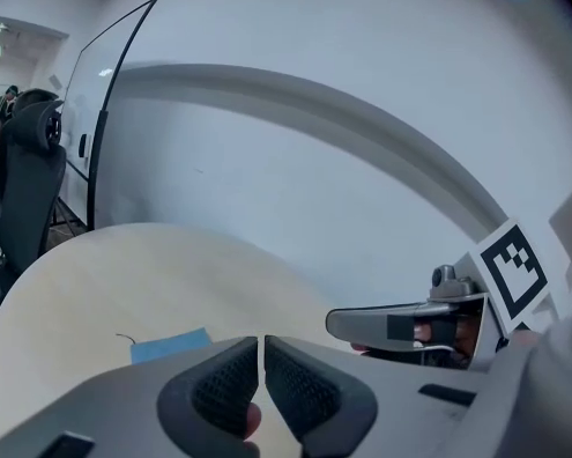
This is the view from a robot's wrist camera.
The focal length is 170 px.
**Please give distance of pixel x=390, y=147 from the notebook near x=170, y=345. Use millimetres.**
The vector from pixel x=390, y=147 to the notebook near x=170, y=345 has a length of 1082 millimetres.

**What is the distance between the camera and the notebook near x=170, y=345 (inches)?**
The depth of the notebook near x=170, y=345 is 9.5 inches.

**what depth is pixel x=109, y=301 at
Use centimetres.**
Along the camera's viewing axis, pixel x=109, y=301 is 24.7 centimetres out.

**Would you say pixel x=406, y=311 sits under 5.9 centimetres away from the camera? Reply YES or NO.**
NO.

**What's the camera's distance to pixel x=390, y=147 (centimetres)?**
From the viewpoint of this photo, pixel x=390, y=147 is 77.0 centimetres away.

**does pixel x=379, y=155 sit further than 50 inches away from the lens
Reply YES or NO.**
NO.

